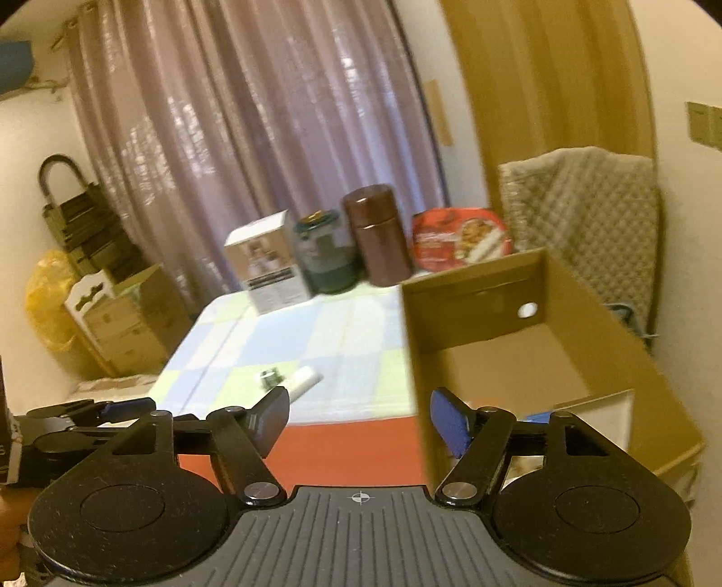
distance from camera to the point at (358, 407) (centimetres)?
46.1 centimetres
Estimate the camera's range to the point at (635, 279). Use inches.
25.0 inches
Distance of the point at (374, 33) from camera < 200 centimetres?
yes
